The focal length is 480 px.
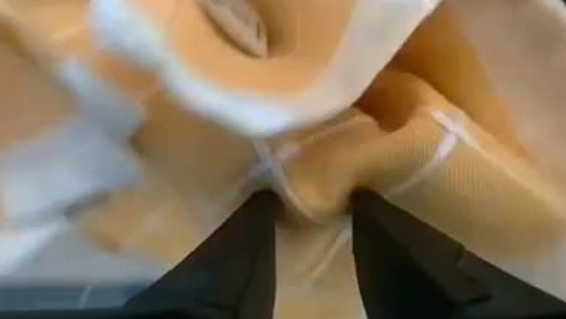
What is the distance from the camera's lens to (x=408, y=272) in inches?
2.94

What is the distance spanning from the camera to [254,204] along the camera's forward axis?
0.095m

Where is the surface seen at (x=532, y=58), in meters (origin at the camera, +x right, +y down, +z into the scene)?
(0.063, -0.026, 0.121)

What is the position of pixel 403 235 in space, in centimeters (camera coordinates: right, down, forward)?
(2.0, 1.2, 8.1)

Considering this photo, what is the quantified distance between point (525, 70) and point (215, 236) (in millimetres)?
91

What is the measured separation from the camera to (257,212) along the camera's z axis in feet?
0.298

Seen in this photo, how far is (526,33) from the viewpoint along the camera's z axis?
118mm

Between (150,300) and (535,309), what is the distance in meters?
0.047

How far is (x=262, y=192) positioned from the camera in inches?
4.04

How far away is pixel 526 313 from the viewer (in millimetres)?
58

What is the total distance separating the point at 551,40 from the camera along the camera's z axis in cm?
12.0

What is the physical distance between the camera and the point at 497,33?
0.119 m

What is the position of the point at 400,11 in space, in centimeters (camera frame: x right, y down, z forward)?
(2.7, -3.4, 10.8)

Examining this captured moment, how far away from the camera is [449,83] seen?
127 millimetres

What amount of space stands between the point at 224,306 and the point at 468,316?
29mm
